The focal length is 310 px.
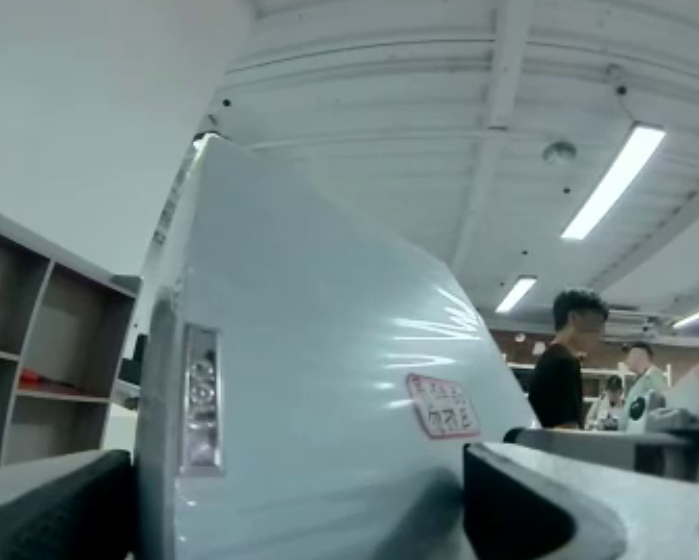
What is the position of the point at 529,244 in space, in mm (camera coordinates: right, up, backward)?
(1978, 401, -3281)

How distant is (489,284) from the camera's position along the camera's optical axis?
446.8 cm

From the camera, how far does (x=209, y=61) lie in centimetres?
108.5

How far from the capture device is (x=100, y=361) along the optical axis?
64.7 cm

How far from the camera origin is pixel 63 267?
51.9 cm

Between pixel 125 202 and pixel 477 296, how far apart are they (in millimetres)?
4671

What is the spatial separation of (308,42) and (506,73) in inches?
42.11

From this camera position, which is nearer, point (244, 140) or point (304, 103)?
point (304, 103)

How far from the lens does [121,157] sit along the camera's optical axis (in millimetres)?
752

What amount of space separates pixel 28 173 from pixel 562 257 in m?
4.321

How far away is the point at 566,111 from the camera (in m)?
1.704

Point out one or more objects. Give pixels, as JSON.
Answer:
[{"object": "panel", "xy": [311, 461]}]

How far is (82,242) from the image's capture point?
0.646 meters

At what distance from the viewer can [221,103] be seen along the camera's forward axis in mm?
1995

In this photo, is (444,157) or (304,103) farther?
(444,157)

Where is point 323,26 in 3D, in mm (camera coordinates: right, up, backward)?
(-102, 1377, -1455)

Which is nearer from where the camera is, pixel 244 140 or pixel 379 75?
pixel 379 75

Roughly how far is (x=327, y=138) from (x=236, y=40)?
1070mm
